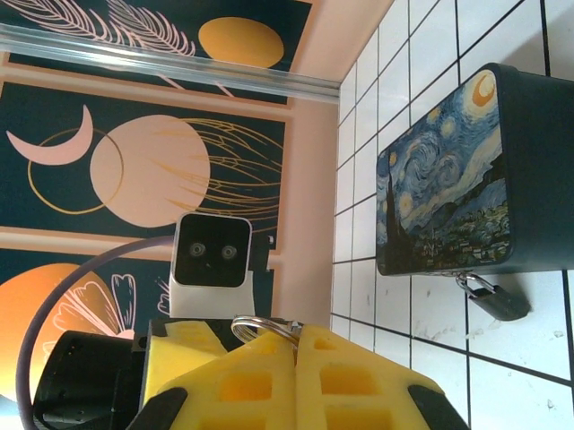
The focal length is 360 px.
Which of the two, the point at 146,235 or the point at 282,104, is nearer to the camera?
the point at 146,235

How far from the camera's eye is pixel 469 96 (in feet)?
0.776

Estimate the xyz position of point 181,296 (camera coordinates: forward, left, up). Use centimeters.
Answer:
(20.6, 6.1, -4.5)

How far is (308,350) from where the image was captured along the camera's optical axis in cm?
7.7

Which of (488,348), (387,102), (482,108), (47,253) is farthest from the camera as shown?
(47,253)

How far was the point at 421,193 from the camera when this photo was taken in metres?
0.285

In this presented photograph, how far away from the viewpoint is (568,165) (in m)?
0.210

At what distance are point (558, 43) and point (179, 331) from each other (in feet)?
1.058

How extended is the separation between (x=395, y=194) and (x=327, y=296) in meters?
0.458

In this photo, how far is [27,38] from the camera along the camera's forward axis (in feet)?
2.485

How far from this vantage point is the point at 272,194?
0.807 m

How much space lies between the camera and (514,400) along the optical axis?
0.876 ft

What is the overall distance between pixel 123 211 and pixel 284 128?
0.405m

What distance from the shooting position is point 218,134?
0.810 metres

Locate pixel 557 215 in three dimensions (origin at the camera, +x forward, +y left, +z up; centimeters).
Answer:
(20.0, -15.5, 0.2)

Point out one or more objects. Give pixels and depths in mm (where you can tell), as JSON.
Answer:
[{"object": "white tiled floor", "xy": [529, 336], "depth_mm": 259}, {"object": "key", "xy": [265, 325]}, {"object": "painted box", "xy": [448, 179], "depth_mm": 251}, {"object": "dark padlock", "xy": [492, 298], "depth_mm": 265}]

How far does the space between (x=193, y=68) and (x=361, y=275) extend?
595mm

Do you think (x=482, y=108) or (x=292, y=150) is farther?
(x=292, y=150)
